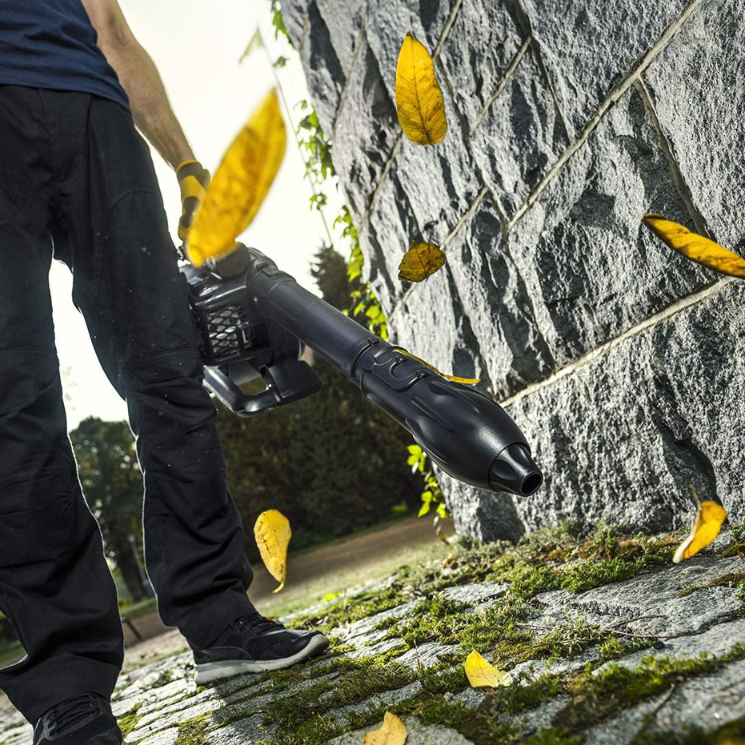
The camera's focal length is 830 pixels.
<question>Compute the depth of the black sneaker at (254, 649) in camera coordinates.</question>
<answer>1.48 m.</answer>
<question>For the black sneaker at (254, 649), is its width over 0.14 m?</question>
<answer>No.</answer>
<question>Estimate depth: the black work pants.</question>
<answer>1.28 m.</answer>
